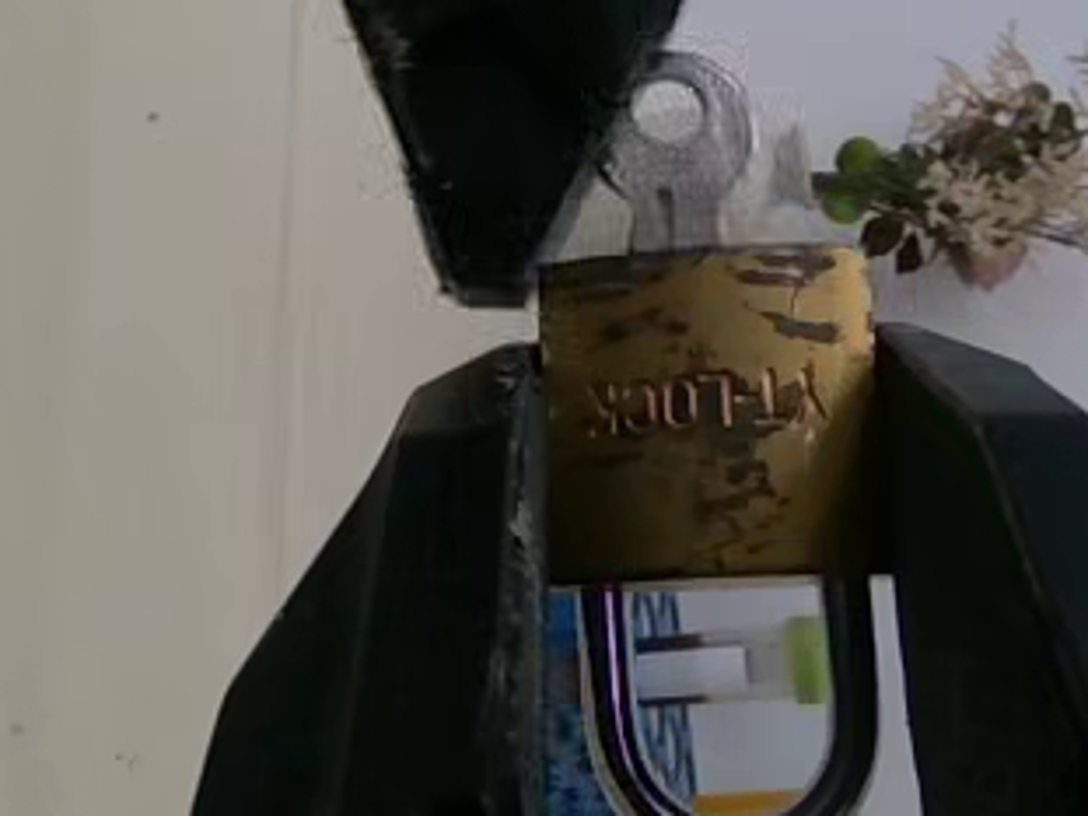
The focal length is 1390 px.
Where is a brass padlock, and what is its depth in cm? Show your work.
Pixel: (704, 415)
Endpoints: (703, 251), (716, 576)
Span in the image = sqrt((716 - 703)^2 + (576 - 251)^2) = 325 px
True span: about 2.3 cm
Distance = focal length * true span / span in the image = 1390 * 2.3 / 325 = 9.8 cm
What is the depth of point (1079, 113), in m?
0.671
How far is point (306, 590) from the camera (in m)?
0.073
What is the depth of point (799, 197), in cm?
64.8
